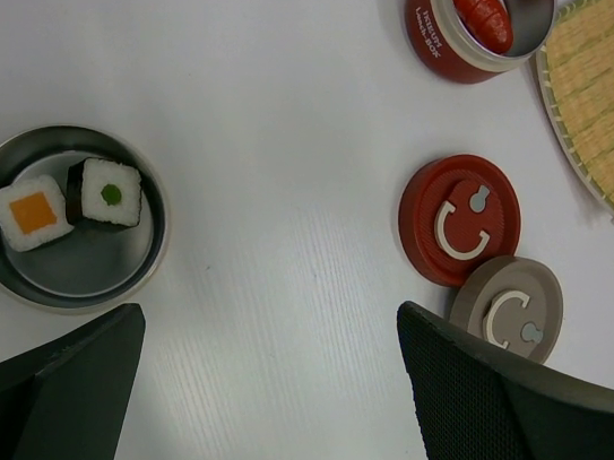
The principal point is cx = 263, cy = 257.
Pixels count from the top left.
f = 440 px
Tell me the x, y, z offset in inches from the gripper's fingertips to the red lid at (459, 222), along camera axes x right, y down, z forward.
(6.6, -1.9, 9.0)
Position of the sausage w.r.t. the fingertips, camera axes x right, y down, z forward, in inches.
(7.2, -8.8, 8.6)
